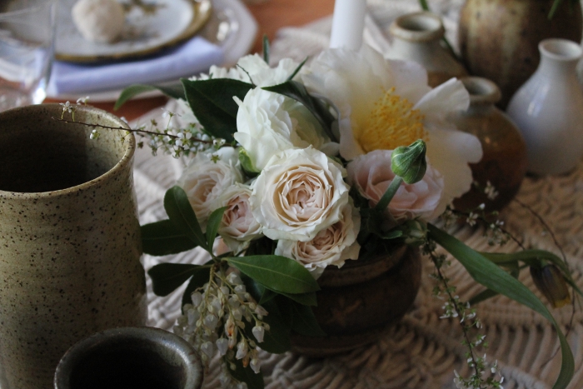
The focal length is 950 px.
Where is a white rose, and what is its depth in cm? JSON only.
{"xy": [275, 126], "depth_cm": 65.3}
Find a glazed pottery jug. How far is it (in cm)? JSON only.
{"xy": [493, 147], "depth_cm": 84.6}
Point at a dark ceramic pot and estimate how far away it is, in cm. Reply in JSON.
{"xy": [361, 301], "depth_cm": 68.7}
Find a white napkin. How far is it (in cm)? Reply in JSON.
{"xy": [136, 70], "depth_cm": 103.2}
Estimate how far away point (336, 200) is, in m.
0.630
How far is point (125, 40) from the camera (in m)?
1.097
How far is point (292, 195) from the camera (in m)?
0.641
